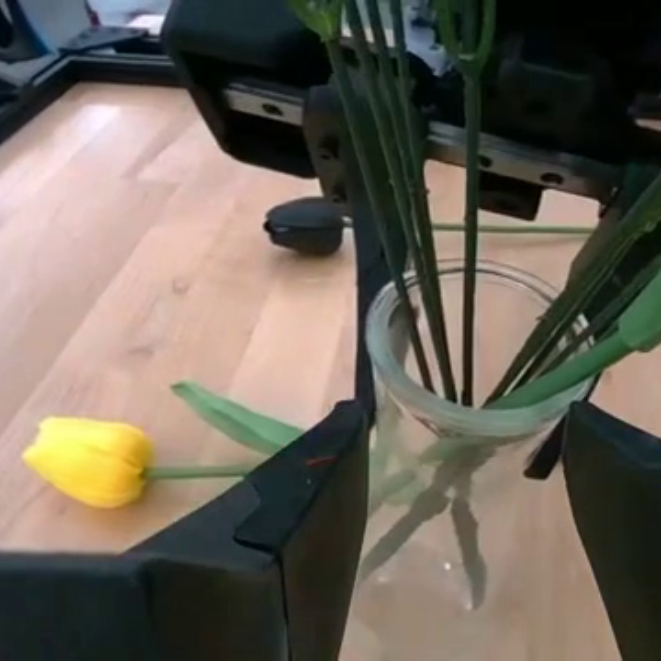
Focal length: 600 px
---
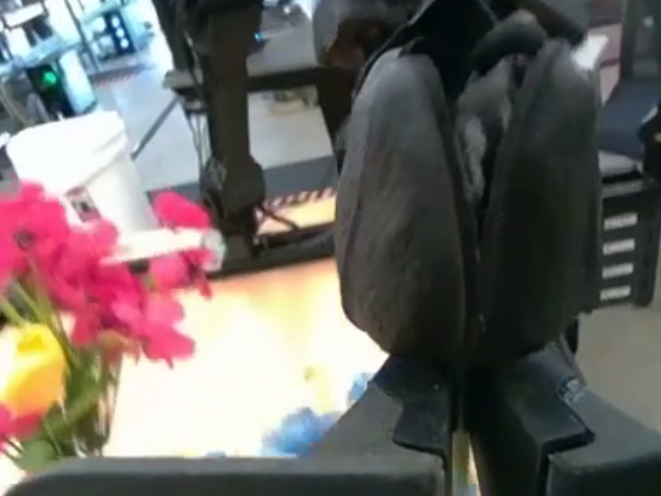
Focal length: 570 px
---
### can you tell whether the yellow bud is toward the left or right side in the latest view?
Left.

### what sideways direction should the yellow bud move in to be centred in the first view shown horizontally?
Right.

